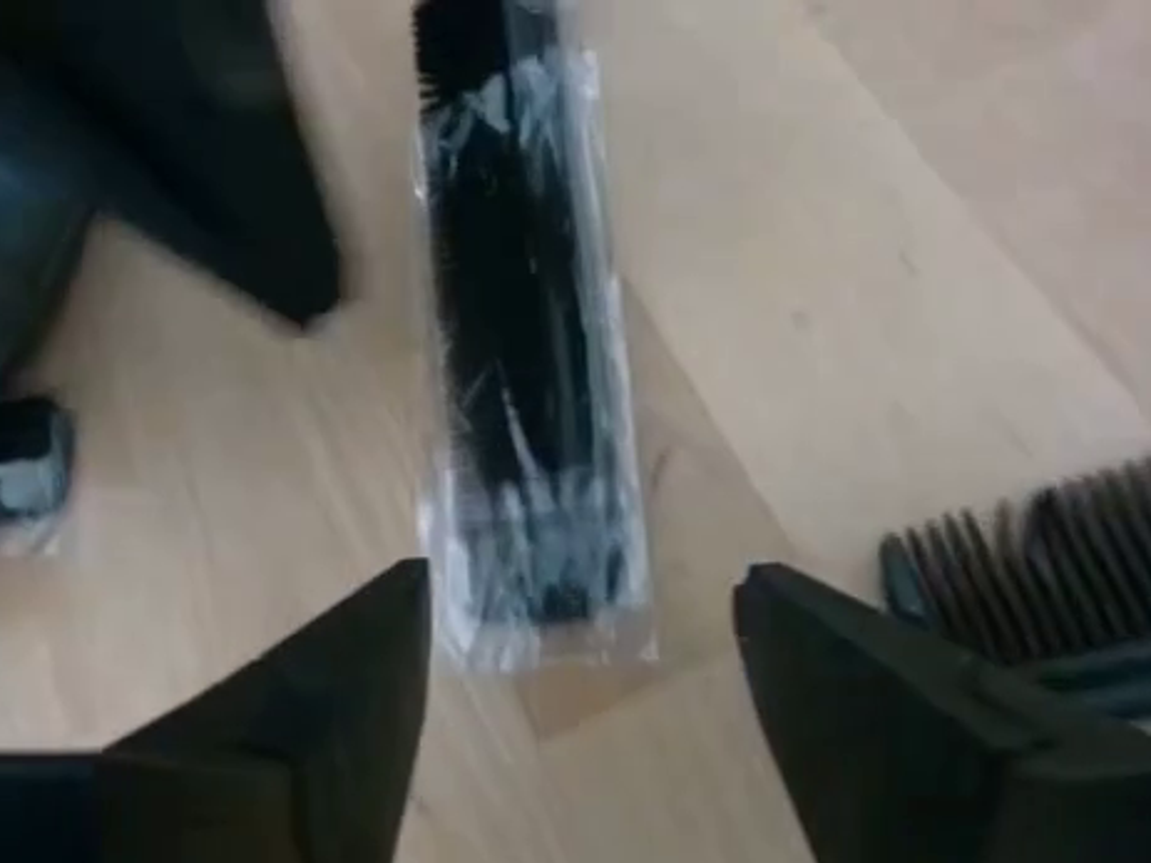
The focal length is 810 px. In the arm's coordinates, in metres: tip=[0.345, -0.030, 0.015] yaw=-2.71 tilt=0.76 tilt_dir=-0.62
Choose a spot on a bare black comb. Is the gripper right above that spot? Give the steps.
Bare black comb: pixel (1122, 548)
Spot straight below the gripper: (616, 604)
Offset right in the picture: about 0.065 m
Offset up in the picture: about 0.004 m
Picture right, in the arm's axes = (cos(yaw), sin(yaw)) = (cos(-2.71), sin(-2.71)) = (-0.908, -0.418)
Picture up, in the arm's axes = (-sin(yaw), cos(yaw)) = (0.418, -0.908)
Move = offset right * picture right + offset up * picture up = 0.065 * (-0.908, -0.418) + 0.004 * (0.418, -0.908) = (-0.057, -0.031) m
Target = tip + move = (0.345, -0.030) + (-0.057, -0.031) = (0.288, -0.061) m
Distance to move = sqrt((-0.057)^2 + (-0.031)^2) = 0.065 m
Lined up (within 0.02 m)? 0.065 >= 0.02, so no
